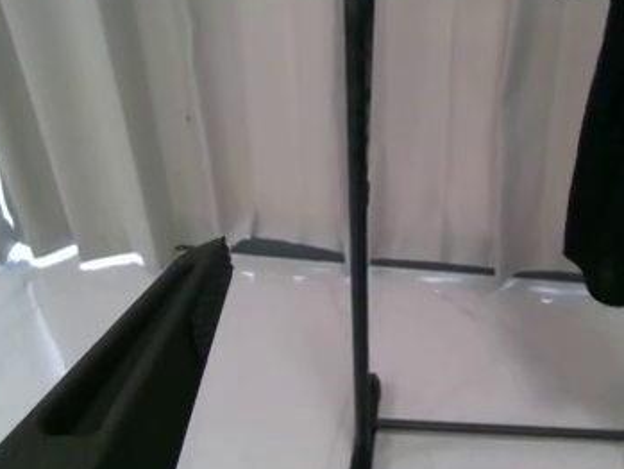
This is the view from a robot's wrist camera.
nearer to lens (the surface at (519, 398) / the surface at (499, 176)) ... The surface at (519, 398)
lens-to-surface at (288, 210) distance ... 164cm
the surface at (553, 230) distance to camera ... 146cm
